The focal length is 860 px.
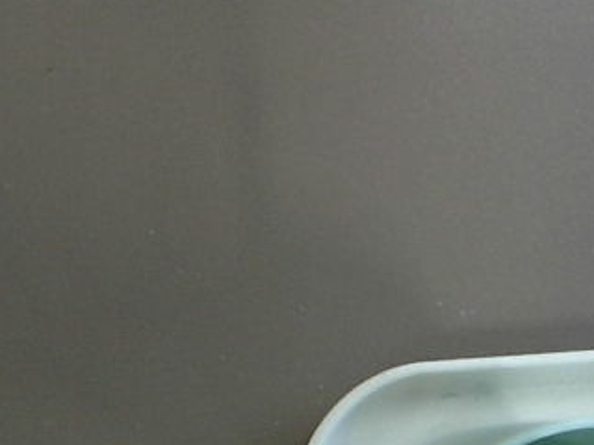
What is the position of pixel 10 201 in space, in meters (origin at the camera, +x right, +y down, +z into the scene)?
(-0.073, -0.006, 0.227)

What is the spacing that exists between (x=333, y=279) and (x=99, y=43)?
8.9 centimetres

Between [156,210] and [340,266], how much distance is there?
0.165ft

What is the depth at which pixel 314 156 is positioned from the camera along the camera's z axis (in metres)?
0.234

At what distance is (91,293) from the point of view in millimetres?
226

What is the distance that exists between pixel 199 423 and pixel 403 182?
0.082 metres

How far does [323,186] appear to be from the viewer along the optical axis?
233 mm

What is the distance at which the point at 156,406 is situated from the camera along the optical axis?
0.223 m

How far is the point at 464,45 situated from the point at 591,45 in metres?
0.038

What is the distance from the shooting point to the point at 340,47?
0.238 m

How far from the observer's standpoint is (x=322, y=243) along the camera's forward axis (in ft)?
0.757

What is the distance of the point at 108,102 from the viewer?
232 millimetres

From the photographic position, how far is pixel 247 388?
0.225 meters

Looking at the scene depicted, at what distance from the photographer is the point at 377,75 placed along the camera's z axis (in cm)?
23.7

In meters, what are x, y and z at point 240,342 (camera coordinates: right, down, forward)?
(-0.014, 0.031, 0.226)

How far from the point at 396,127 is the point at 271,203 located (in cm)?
4.0

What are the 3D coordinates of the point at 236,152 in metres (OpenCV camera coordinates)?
(-0.016, -0.019, 0.232)
